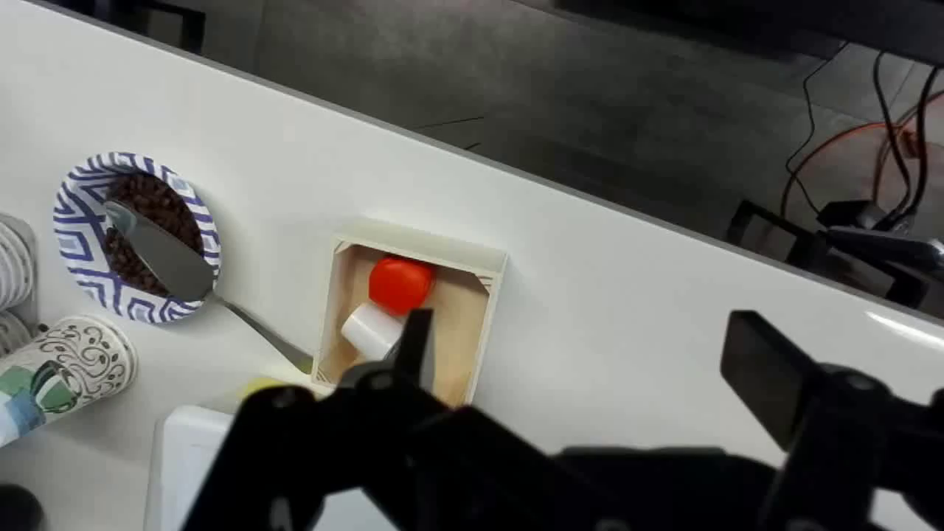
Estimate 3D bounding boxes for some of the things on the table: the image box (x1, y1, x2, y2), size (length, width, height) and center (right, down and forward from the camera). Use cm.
- patterned paper bowl: [53, 152, 221, 324], [15.5, 14.7, 3.9], [-29.4, -2.7, 49.4] cm

